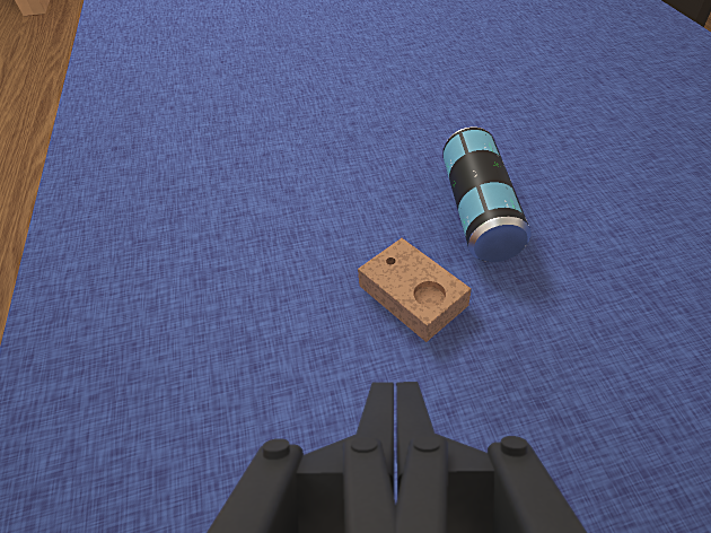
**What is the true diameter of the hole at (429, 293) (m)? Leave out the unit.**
0.025

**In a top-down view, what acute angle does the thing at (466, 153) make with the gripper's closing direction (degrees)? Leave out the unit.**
84

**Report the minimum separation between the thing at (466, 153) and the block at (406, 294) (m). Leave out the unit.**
0.032

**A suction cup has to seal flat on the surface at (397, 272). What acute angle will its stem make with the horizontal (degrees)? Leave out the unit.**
90

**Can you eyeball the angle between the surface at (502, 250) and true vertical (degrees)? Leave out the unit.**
0

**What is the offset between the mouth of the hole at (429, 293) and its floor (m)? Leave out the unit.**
0.007

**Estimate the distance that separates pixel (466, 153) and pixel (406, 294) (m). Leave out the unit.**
0.155

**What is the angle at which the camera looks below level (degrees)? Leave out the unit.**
49

